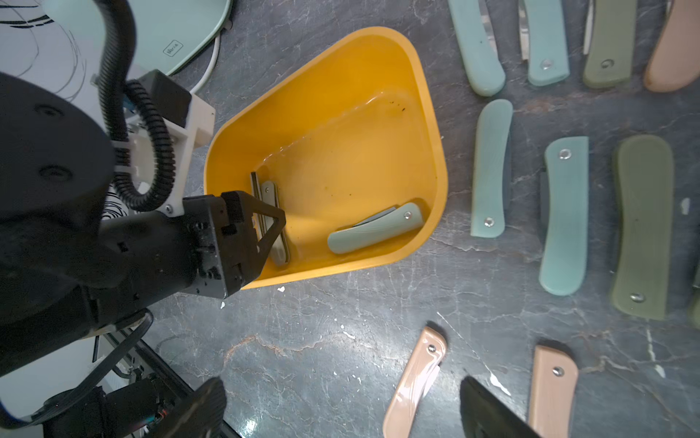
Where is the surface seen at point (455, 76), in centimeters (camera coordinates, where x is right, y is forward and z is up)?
(10.2, 22.3, 12.0)

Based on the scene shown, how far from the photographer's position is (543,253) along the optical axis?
0.184m

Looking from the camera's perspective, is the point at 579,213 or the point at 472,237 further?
the point at 472,237

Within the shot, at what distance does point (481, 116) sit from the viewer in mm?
206

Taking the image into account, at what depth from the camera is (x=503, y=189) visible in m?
0.200

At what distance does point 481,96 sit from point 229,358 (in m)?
0.461

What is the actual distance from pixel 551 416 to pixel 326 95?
0.312 m

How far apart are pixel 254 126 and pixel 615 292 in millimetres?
349

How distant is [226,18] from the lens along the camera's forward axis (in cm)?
39.1

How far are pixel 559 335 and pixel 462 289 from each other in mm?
68

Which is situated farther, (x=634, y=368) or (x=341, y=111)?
(x=341, y=111)

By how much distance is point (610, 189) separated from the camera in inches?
6.49

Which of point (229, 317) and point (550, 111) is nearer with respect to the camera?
point (550, 111)

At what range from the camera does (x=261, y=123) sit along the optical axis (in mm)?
290

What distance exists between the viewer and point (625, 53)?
0.163m

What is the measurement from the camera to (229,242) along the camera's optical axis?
0.177 meters

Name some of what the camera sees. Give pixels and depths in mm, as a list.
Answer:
- mustard-yellow storage box [341,114]: 284 mm

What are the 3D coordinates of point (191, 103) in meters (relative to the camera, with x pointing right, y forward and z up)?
(-0.104, 0.169, 0.074)
